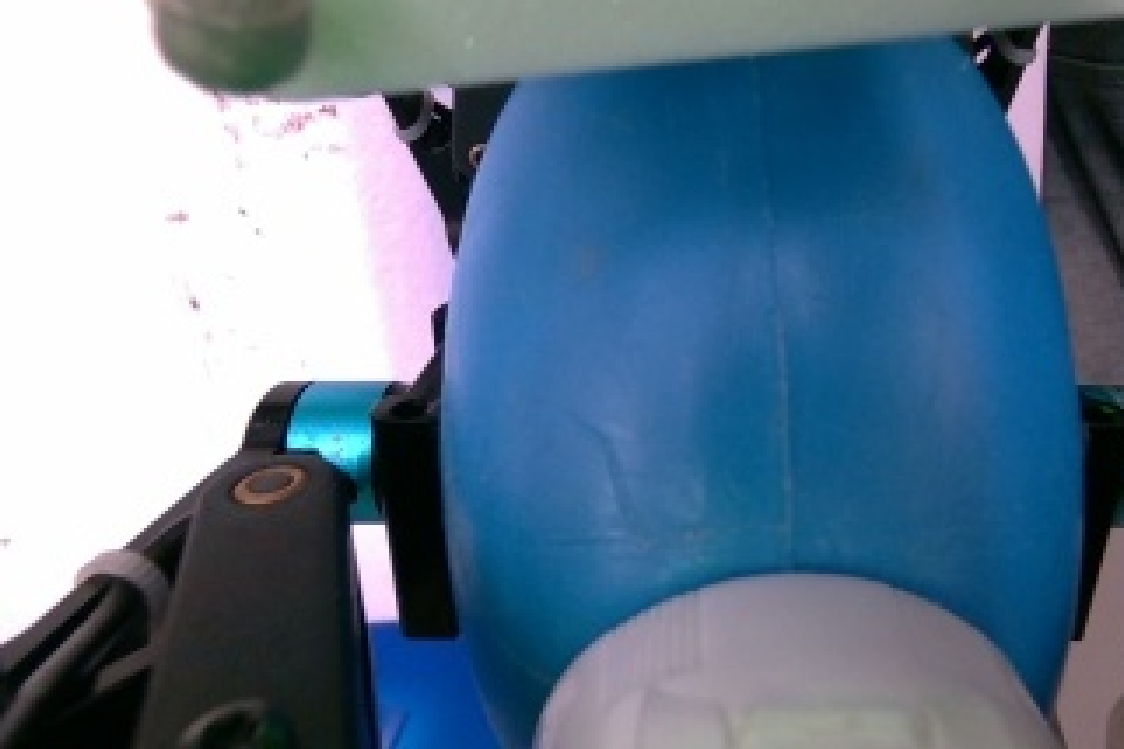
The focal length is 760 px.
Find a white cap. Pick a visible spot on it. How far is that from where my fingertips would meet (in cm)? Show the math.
Where the fingertips would meet: pixel (716, 379), depth: about 11.4 cm
White cap: pixel (782, 659), depth: about 5.3 cm
Forward = object depth - fingertip depth = 5.3 - 11.4 = -6.1 cm
Right of the fingertips: about 0.0 cm
Down from the fingertips: about 1.6 cm
Straight-line distance = sqrt(forward^2 + right^2 + down^2) = sqrt((-6.1)^2 + 0.0^2 + 1.6^2) = 6.3 cm
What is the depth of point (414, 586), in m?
0.088
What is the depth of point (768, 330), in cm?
6.5
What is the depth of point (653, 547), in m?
0.063
